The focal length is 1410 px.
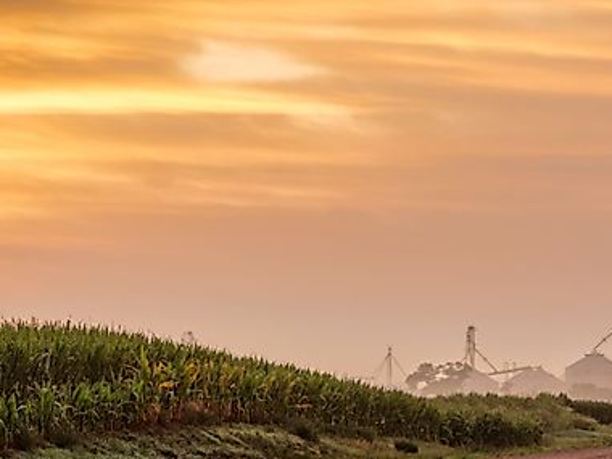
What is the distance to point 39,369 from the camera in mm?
31008

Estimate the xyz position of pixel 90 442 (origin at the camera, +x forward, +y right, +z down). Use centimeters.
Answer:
(2890, -439, 435)

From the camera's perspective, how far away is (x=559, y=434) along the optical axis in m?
47.6

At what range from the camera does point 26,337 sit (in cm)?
3314

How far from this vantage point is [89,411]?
3008 centimetres

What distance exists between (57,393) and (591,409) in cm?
3305

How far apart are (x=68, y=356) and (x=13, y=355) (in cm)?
165

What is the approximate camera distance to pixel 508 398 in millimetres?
55406

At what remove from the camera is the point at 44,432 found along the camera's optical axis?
93.4 feet

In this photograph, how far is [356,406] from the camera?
133 feet

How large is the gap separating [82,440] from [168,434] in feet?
9.43

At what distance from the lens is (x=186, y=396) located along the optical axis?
33469 millimetres

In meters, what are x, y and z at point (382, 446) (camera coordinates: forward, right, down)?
(36.92, 2.02, 5.74)

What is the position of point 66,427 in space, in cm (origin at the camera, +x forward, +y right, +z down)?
(2907, -490, 407)

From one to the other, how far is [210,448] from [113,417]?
220cm

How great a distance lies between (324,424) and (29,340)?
28.8 feet

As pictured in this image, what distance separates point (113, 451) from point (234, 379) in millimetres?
7470

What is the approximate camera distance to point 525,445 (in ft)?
138

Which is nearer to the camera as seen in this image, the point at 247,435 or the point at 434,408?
the point at 247,435
